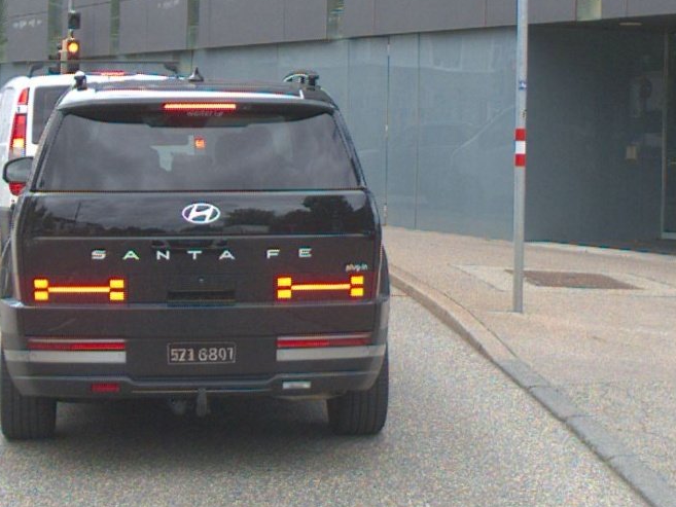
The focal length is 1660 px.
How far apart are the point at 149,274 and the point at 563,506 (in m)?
2.00

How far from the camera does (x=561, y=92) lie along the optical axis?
888 inches

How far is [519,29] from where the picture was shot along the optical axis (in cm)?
2224

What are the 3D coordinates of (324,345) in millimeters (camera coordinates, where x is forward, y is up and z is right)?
(7439, -386, -62)

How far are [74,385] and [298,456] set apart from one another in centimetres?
114

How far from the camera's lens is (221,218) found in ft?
24.3

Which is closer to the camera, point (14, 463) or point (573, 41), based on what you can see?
point (14, 463)

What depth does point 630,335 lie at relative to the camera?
38.3 feet

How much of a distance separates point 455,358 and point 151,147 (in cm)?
273

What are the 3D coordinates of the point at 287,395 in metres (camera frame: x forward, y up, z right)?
(7.69, -0.62, -0.24)

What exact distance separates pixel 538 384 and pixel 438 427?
1413mm

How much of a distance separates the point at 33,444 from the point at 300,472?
148 cm

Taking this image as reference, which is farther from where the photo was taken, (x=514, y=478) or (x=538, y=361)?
(x=538, y=361)

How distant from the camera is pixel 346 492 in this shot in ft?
23.9

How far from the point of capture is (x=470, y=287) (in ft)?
47.1

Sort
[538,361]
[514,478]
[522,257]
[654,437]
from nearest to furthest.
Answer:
[514,478], [654,437], [538,361], [522,257]

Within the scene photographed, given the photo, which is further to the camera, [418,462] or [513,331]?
[513,331]

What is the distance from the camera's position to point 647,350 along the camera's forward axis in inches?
433

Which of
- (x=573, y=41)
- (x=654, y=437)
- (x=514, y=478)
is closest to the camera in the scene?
(x=514, y=478)

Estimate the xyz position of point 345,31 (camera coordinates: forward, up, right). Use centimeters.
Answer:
(2593, 332, 12)

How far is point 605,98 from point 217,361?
16200 millimetres

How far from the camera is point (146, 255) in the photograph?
7262mm

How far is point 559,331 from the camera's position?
11.8 m
